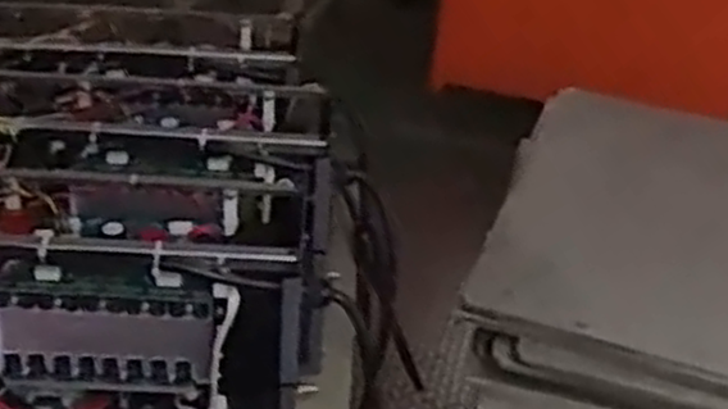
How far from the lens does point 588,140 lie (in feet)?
4.97

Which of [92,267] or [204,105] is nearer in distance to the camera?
[92,267]

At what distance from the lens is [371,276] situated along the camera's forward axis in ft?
4.65

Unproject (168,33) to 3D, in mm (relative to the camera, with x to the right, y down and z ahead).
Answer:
(-262, -228, 1352)

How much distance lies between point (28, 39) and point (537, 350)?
725 mm

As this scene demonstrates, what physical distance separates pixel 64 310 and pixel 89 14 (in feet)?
1.76

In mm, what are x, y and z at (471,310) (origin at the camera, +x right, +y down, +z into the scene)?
(118, 118, 1124)

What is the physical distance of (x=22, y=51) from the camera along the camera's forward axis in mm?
1242

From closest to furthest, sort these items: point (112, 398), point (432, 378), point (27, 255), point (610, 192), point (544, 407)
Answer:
1. point (27, 255)
2. point (112, 398)
3. point (544, 407)
4. point (610, 192)
5. point (432, 378)

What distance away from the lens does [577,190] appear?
1420mm

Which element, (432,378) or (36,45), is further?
(432,378)

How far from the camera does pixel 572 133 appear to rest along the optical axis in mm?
1524

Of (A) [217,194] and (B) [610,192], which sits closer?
(A) [217,194]

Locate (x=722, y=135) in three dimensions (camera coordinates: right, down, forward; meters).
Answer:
(0.520, -0.100, 1.500)

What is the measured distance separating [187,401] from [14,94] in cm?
43.8

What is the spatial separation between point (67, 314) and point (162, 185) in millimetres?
180

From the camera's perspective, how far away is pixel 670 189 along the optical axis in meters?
1.46

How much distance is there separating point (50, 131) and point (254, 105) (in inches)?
9.84

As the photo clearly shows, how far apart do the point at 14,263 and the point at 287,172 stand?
312 mm

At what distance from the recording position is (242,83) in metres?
1.22

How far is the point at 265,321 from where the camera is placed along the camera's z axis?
93.1 cm

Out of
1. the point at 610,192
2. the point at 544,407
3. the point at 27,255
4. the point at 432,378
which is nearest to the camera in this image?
the point at 27,255

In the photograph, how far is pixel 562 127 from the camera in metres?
1.54
